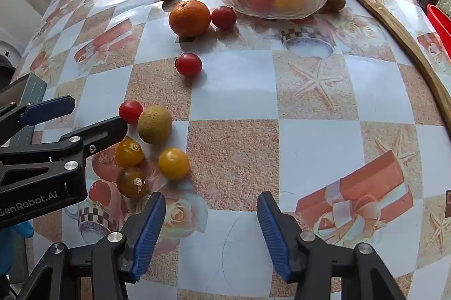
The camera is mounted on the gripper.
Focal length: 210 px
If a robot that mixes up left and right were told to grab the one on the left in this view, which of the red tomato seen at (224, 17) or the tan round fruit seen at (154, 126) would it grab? the red tomato
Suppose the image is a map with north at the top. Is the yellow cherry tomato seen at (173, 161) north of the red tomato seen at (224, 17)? no
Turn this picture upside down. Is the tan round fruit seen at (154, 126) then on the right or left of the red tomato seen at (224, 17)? right
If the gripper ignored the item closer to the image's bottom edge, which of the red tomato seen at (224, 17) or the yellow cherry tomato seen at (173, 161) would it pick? the red tomato
